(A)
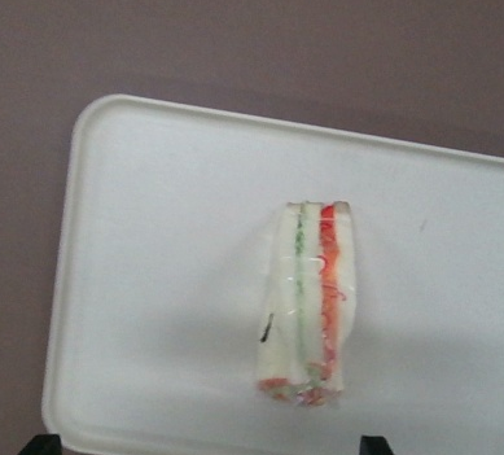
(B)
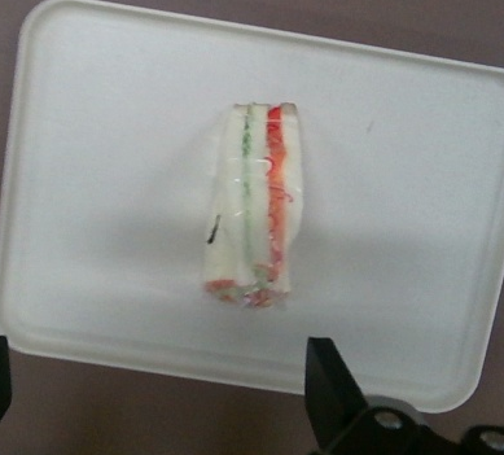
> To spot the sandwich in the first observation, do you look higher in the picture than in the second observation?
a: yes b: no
b
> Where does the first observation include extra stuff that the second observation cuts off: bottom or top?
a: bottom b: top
b
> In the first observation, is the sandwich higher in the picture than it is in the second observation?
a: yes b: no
b
